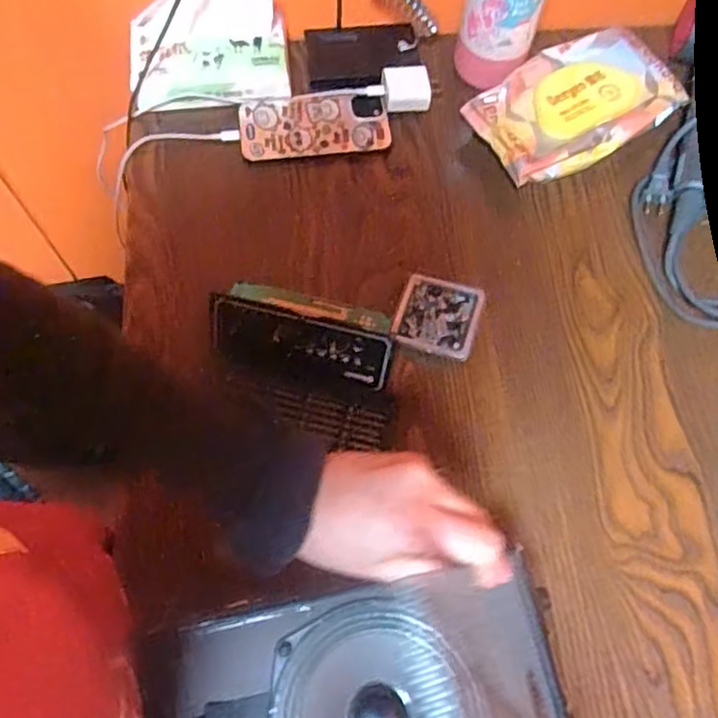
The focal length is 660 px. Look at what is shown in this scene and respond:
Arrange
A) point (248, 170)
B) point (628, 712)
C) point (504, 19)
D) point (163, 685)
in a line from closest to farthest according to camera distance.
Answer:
point (163, 685) → point (628, 712) → point (504, 19) → point (248, 170)

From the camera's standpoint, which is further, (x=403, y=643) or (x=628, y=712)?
(x=628, y=712)

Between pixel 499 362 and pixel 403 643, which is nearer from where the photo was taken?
pixel 403 643

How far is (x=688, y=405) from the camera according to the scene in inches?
21.10

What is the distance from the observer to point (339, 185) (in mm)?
600

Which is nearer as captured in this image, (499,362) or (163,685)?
(163,685)

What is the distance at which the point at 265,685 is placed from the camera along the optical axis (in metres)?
0.387

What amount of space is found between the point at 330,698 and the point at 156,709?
0.100m

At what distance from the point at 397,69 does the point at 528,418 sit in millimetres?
341

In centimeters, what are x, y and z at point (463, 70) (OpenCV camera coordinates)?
(10.0, -27.5, 62.4)

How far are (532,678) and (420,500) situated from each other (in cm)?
14.5

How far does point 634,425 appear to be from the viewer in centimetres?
53.1

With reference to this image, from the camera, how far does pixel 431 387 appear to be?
21.22 inches

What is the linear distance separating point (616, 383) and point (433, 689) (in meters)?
0.288

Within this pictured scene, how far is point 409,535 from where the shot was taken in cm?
28.5

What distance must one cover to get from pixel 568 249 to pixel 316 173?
0.237 metres

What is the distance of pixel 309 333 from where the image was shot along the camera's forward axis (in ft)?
1.670

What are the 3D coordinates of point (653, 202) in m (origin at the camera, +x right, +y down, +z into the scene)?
(0.263, -0.140, 0.586)

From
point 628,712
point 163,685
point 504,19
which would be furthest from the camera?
point 504,19

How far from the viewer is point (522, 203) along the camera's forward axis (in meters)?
0.591

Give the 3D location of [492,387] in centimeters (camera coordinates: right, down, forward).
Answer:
(10.9, 2.3, 53.5)

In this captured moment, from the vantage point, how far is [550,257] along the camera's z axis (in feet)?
1.902

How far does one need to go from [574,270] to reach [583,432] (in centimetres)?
14.6
